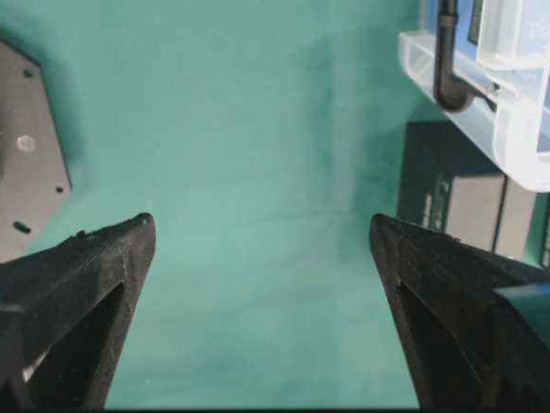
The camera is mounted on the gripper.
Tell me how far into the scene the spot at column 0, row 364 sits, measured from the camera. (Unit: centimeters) Roughly 8.9 centimeters.
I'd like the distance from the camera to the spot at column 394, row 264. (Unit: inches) Roughly 5.6 inches.
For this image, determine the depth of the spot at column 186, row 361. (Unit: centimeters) Roughly 50.2 centimeters.
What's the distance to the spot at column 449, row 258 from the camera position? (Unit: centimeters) Roughly 12.1 centimeters.
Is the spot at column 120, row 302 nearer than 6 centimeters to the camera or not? No.
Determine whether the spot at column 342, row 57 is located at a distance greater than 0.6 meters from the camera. No.
